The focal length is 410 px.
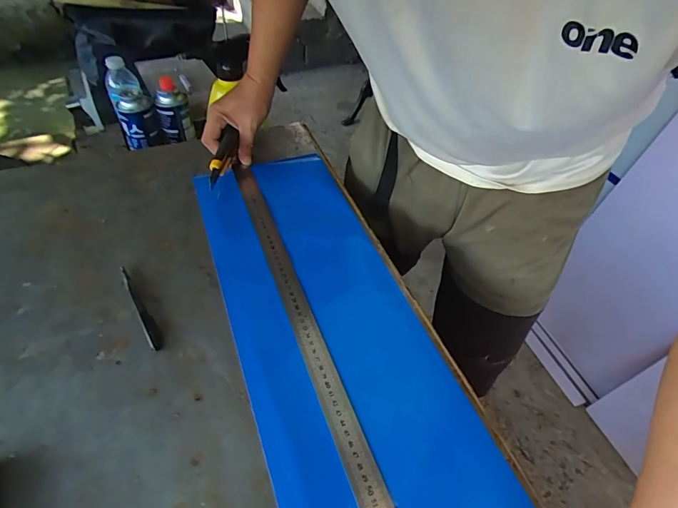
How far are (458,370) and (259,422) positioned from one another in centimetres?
20.8

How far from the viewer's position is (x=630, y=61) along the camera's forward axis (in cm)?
22.9

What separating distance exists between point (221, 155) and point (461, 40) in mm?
415

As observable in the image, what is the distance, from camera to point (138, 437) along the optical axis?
36.7 cm

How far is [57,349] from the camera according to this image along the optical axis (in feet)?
1.364

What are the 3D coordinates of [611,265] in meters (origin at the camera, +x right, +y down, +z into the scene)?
(0.793, 0.034, 1.180)

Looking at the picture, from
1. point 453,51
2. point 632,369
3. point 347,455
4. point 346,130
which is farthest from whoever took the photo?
point 346,130

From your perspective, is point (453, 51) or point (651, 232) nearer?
point (453, 51)

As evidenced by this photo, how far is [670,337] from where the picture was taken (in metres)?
1.104

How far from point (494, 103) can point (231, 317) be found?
33.2 centimetres

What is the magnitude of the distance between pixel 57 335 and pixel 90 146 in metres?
0.610

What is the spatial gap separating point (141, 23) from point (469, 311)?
112.9 cm

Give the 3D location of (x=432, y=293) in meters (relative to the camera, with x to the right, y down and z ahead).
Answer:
(0.183, 0.078, 0.799)

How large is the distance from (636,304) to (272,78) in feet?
3.777

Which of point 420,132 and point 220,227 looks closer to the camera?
point 420,132

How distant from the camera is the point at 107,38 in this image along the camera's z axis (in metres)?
1.048

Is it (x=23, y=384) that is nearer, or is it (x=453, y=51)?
(x=453, y=51)

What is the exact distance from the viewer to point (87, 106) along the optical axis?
34.58 inches

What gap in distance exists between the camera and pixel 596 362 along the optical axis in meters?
1.163

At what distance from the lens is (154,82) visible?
3.084 feet

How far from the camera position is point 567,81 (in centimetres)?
26.4

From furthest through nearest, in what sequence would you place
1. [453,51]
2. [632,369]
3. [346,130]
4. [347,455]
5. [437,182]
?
1. [346,130]
2. [632,369]
3. [437,182]
4. [347,455]
5. [453,51]

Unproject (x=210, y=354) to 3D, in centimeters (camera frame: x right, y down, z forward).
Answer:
(-13.3, 10.5, 42.1)
